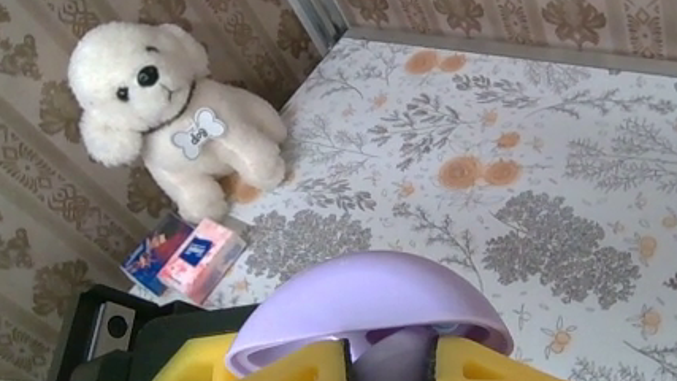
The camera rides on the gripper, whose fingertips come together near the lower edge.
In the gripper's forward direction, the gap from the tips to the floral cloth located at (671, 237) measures 12.2 inches.
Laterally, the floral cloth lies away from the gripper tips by 8.5 inches right.
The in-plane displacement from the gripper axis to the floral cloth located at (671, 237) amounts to 8.5 inches right and 7.4 inches down.
